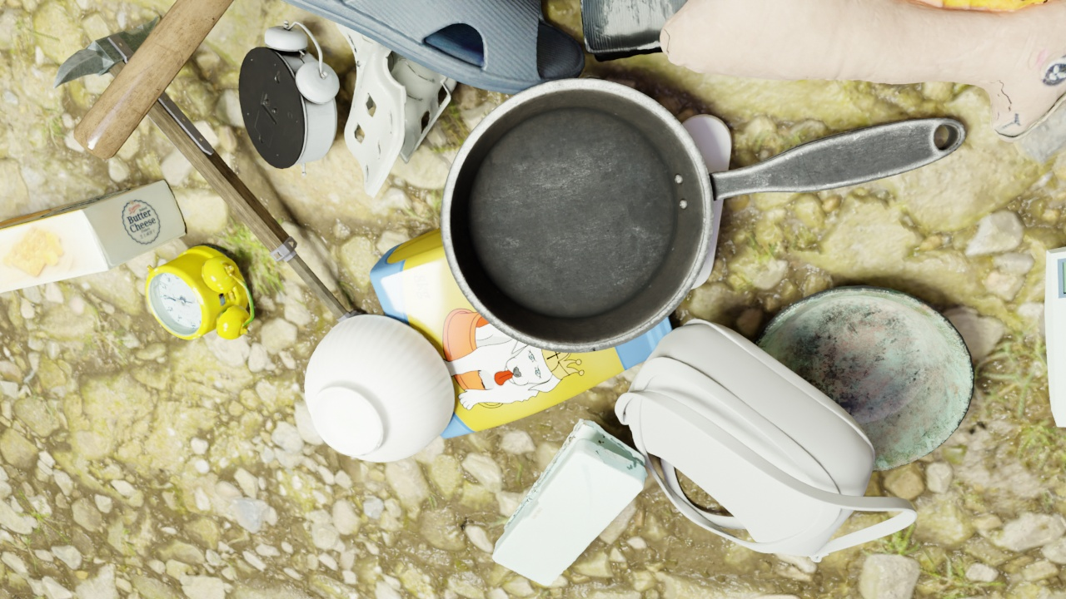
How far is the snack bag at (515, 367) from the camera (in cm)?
61.6
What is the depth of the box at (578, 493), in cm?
68.8
